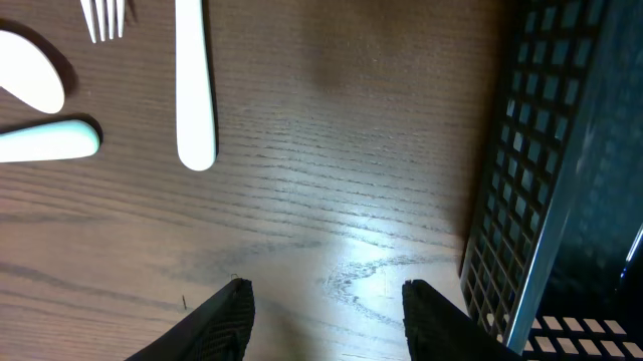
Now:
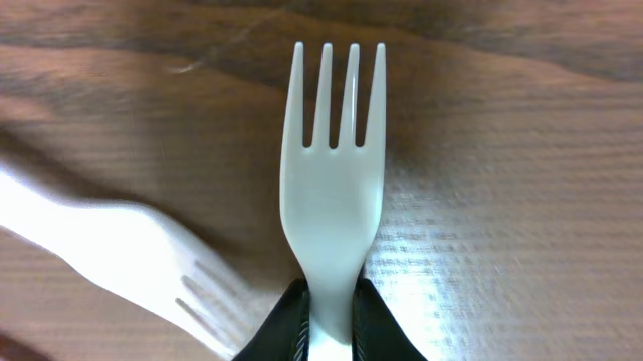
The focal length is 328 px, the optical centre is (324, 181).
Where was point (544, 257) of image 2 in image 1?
[363, 22]
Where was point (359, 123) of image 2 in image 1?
out of view
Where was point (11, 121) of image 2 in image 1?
out of view
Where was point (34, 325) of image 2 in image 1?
[56, 32]
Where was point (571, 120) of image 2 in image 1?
out of view
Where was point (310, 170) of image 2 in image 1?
out of view
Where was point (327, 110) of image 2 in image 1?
out of view
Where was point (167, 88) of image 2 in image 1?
out of view
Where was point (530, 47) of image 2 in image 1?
out of view
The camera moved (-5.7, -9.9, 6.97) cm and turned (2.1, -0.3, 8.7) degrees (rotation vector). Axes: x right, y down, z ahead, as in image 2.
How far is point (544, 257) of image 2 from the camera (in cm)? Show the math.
Same point in image 1: (363, 22)
Lens distortion: small
Without the rotation = (363, 22) rotated by (-2.1, 0.3, -8.7) degrees = (341, 32)
Shift in y = 32 − 257 = -225 px
Pixels from centre = 32 − 181 = -149 px
Depth = (focal length × move down − pixels from centre × move ahead) ÷ shift = (328 × (-9.9) − (-149) × 6.97) ÷ (-225) = (-3247.2 − (-1038.53)) ÷ (-225) = -2208.67 ÷ (-225) = 9.8 cm
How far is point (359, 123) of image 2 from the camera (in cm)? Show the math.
Same point in image 1: out of view, so can't triangulate
Depth ≈ 8.2 cm
